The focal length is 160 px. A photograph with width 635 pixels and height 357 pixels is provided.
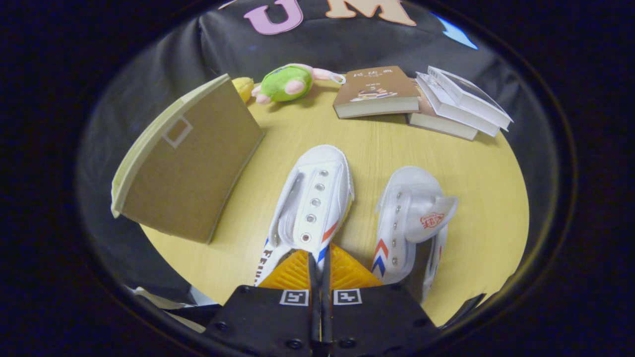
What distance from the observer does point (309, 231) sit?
0.133 m

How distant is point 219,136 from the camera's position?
0.210m

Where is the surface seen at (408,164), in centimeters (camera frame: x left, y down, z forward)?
(-13.9, -3.8, 23.4)

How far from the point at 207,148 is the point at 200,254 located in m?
0.216

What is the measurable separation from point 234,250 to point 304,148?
232 mm

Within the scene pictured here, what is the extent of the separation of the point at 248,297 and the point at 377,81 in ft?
1.450

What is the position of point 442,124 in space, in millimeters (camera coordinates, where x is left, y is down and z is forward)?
(-240, -138, 235)

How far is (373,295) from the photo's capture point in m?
0.062

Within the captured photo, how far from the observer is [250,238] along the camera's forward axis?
217 millimetres

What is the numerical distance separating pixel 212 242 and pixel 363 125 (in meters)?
0.371

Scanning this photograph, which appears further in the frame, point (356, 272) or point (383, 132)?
point (383, 132)

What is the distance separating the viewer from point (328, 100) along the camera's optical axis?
1.156 feet

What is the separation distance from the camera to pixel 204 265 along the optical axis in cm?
20.1

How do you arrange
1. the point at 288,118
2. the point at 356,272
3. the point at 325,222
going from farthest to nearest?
the point at 288,118
the point at 325,222
the point at 356,272

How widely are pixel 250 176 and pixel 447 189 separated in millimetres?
337

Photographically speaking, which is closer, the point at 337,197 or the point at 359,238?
the point at 337,197

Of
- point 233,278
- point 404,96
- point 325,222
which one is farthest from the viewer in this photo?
point 404,96

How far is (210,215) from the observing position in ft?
0.717

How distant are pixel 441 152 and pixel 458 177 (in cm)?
6.2

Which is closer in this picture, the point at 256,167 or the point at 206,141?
the point at 206,141

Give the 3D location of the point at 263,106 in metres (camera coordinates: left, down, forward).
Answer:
(0.166, -0.258, 0.398)

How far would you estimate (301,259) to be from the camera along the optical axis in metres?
0.117

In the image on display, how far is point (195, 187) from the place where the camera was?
7.25 inches
